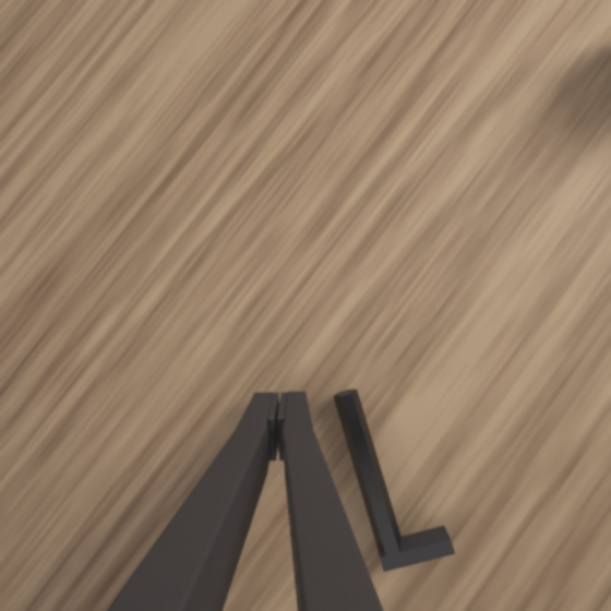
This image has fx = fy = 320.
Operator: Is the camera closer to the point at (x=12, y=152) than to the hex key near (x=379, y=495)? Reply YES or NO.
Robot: NO
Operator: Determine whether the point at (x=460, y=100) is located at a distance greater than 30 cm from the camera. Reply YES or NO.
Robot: NO
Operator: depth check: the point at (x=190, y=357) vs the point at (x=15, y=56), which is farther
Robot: point at (x=15, y=56)
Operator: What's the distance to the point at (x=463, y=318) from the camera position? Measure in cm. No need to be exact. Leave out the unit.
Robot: 12
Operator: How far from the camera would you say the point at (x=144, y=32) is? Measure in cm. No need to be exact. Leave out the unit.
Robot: 14
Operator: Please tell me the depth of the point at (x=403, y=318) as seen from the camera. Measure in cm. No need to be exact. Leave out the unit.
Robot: 12
